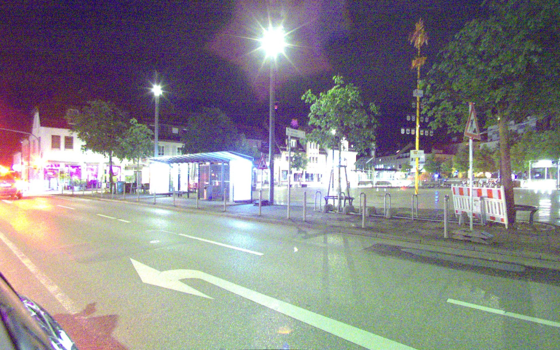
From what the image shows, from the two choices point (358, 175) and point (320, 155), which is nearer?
point (358, 175)

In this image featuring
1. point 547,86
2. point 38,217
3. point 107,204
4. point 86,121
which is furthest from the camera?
point 86,121

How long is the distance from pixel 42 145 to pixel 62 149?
6.39 feet

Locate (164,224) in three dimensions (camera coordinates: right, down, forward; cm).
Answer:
(-345, 152, 900)

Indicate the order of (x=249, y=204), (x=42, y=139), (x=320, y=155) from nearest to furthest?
(x=249, y=204) → (x=42, y=139) → (x=320, y=155)

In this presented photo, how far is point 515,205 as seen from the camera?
8096mm

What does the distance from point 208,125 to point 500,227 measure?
29.7m

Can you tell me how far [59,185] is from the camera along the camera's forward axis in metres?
33.2

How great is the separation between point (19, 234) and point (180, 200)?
1084 centimetres

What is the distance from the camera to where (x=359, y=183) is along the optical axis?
4710cm

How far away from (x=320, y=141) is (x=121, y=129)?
853 inches

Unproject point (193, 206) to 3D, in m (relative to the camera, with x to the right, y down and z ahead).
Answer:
(-4.05, 1.55, 14.28)

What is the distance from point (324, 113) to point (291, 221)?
4693 millimetres

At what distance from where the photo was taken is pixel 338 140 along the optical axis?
11.9 m

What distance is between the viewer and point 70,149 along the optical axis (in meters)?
33.8

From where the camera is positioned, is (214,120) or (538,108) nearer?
(538,108)

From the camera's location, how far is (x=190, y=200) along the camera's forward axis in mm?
17945

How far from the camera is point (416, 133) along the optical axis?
2308 cm

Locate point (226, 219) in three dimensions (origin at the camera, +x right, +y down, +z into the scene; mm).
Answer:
(-1736, 1560, 10218)

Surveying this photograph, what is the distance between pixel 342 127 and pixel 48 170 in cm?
3650

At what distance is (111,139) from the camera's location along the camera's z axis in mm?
28271

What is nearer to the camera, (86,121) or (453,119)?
(453,119)

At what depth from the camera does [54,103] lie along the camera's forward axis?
34890mm
